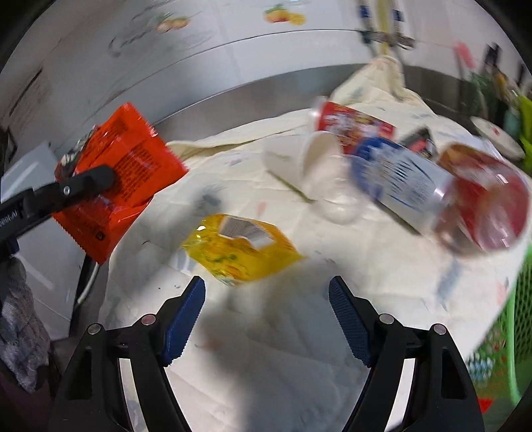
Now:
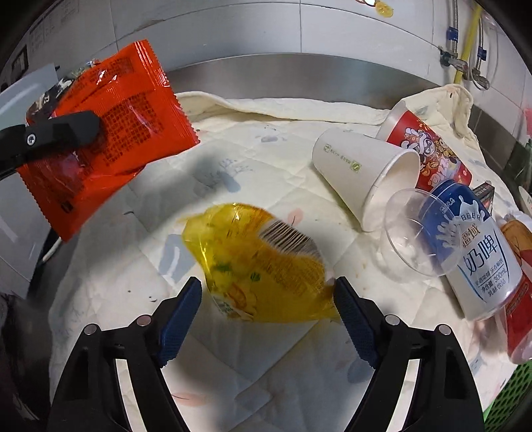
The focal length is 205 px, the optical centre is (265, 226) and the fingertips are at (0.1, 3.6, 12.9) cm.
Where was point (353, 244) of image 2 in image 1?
[305, 211]
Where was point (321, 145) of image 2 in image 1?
[266, 153]
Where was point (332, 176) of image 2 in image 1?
[281, 172]
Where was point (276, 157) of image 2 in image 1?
[243, 173]
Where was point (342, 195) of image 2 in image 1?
[291, 183]
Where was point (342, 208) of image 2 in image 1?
[294, 191]
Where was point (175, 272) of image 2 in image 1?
[189, 266]
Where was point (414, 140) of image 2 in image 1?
[334, 122]
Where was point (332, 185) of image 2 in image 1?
[284, 178]
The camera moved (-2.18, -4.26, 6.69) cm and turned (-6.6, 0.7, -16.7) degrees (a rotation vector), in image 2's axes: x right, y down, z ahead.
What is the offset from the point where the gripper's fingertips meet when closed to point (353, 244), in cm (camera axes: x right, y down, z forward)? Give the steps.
Same point in image 1: (305, 211)
Lens distortion: small
With the camera's turn undone = (305, 211) rotated by (6.6, -0.7, 16.7) degrees = (309, 199)
Disparity in y = 199 - 244 = -45 px
Pixels from centre = 199 - 226 = -27 px
Depth = (focal length * move down - pixels from centre * move ahead) / disparity = (205 * (-4.26) - (-27) * 6.69) / (-45) = (-873.3 - (-180.63)) / (-45) = -692.67 / (-45) = 15.4 cm
Right of the camera ≈ 7.1 cm
Down from the camera ≈ 1.5 cm
From the fingertips = (right, down, depth) - fingertips = (7.1, 1.5, 15.4) - (0.1, 3.6, 12.9) = (7.0, -2.1, 2.5) cm
If I closed now, would that point be between the fingertips? no
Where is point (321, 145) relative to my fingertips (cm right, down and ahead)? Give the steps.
Same point in image 1: (266, 153)
Lens distortion: too large to triangulate
Depth by eye ≈ 17.0 cm
Right of the camera ≈ 5.1 cm
Down from the camera ≈ -7.3 cm
From the fingertips = (right, down, depth) - fingertips = (5.1, -7.3, 17.0) - (0.1, 3.6, 12.9) = (5.0, -10.9, 4.1) cm
If I closed now, would that point be between the fingertips? no
